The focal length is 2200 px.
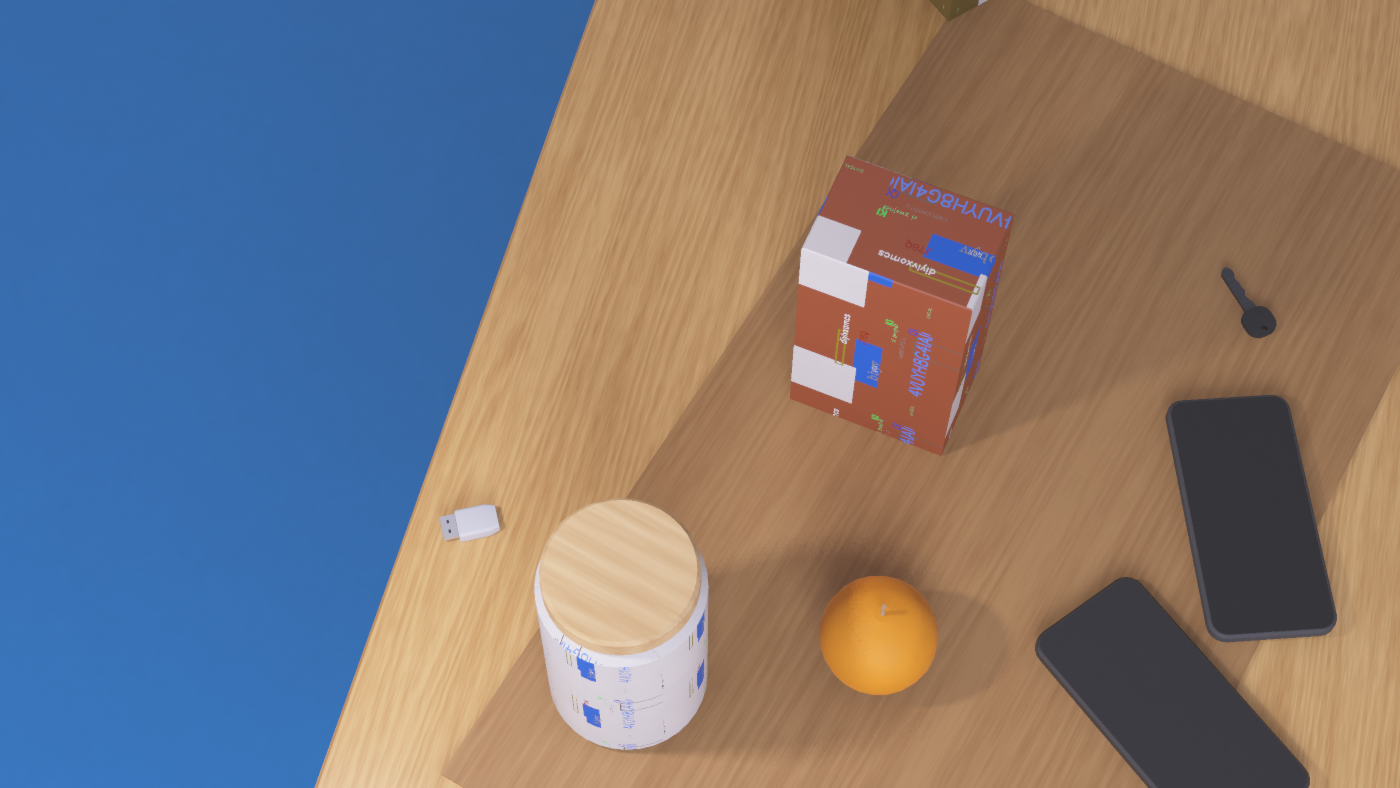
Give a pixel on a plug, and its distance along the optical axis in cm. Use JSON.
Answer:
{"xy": [470, 523], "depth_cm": 124.5}

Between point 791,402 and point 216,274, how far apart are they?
1.085 m

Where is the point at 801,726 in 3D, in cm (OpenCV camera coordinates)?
(5.5, 18.1, 119.6)

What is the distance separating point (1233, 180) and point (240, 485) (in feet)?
3.590

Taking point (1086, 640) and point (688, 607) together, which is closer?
point (688, 607)

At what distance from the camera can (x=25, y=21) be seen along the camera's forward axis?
2.374m

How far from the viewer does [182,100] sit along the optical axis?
91.50 inches

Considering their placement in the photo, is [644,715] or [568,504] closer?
[644,715]

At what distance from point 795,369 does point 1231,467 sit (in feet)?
0.842

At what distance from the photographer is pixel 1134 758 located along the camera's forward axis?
3.867 ft

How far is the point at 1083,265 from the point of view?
1.336 meters

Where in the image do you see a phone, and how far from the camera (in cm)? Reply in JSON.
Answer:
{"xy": [1250, 519], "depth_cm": 124.6}

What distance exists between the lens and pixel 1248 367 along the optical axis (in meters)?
1.302

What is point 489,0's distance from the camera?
238.8 cm

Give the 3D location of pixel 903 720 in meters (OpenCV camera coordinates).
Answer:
(0.111, 0.178, 1.197)

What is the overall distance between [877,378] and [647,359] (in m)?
0.153

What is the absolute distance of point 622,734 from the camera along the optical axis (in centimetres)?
116.2

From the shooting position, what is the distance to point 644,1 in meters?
1.434

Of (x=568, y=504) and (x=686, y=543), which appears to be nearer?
(x=686, y=543)
